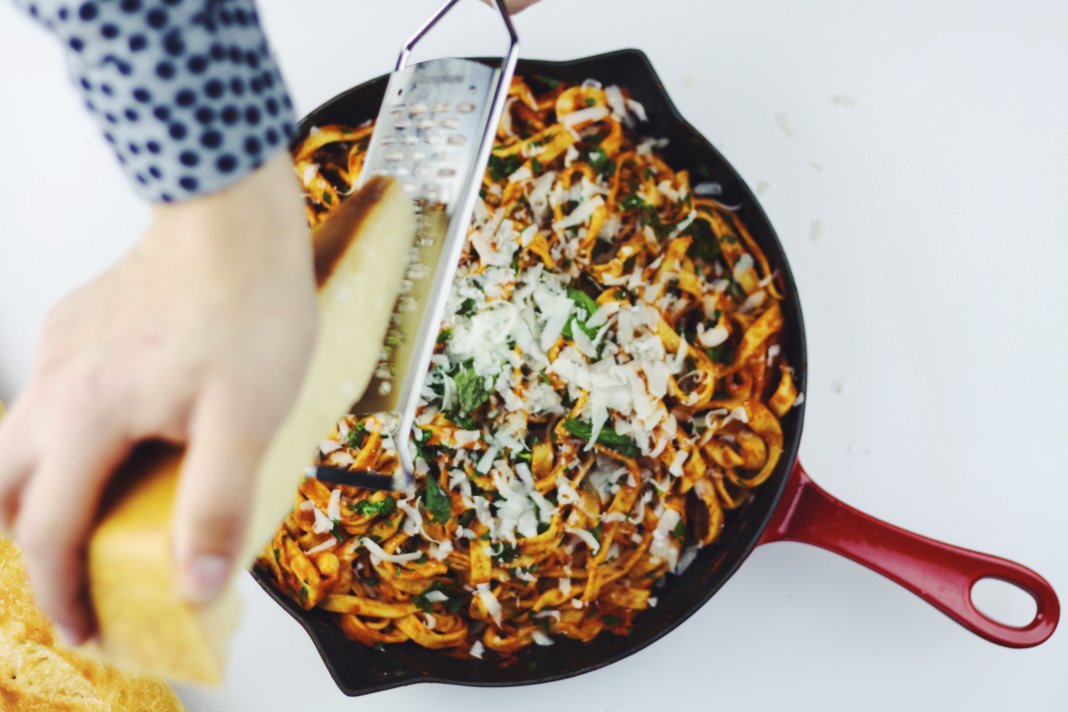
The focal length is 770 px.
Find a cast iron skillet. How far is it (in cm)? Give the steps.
Pixel: (747, 523)
Endpoints: (368, 81), (1009, 645)
Size in the image = √((1009 - 368)² + (645 - 81)²) = 854 px
True size ≈ 40.9 cm
Distance = focal length × true size / size in the image = 770 × 40.9 / 854 = 36.9 cm
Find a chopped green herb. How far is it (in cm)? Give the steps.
Pixel: (603, 437)
Endpoints: (564, 422), (640, 452)
Size in the image = √((640 - 564)² + (452 - 422)²) = 82 px
True size ≈ 3.9 cm
Distance = focal length × true size / size in the image = 770 × 3.9 / 82 = 36.6 cm
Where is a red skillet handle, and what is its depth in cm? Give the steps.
Pixel: (911, 560)
Endpoints: (779, 503), (1056, 625)
Size in the image = √((1056 - 779)² + (625 - 503)²) = 303 px
True size ≈ 14.3 cm
Distance = focal length × true size / size in the image = 770 × 14.3 / 303 = 36.3 cm
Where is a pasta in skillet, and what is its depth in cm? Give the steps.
Pixel: (554, 397)
Endpoints: (426, 645), (665, 167)
Size in the image = √((665 - 426)² + (645 - 167)²) = 534 px
True size ≈ 26.5 cm
Distance = focal length × true size / size in the image = 770 × 26.5 / 534 = 38.2 cm
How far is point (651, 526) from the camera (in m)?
0.383
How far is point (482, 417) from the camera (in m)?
0.372
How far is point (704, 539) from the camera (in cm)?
38.1
